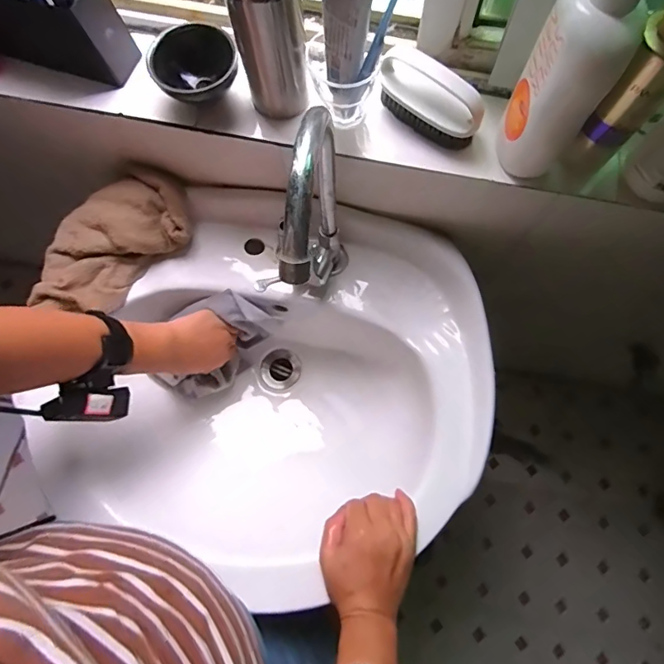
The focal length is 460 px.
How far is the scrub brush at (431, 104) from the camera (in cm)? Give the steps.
Opposite edges: (380, 66), (478, 129)
True size across the view ≈ 12.0 cm
Apparent size = √((478 − 380)² + (129 − 66)²) = 117 px
Distance from the camera = focal length × true size / apparent size = 460 × 12.0 / 117 = 47.2 cm
